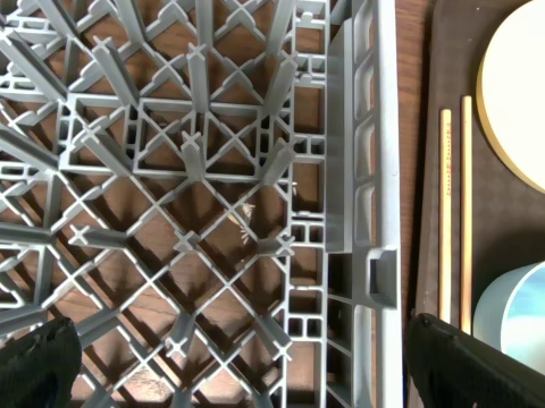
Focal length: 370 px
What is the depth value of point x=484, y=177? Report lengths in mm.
In camera coordinates, point x=484, y=177 has a depth of 318 millimetres.
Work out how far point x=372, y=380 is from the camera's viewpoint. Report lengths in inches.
The depth of point x=372, y=380 is 8.4 inches.
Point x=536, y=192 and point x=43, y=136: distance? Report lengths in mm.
Point x=536, y=192 and point x=43, y=136 sit about 400 millimetres from each other.
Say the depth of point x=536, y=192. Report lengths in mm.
The range from the camera to point x=536, y=192 is 324 millimetres.
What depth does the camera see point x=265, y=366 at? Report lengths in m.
In camera coordinates, point x=265, y=366 has a depth of 0.271 metres.
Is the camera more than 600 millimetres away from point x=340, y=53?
no
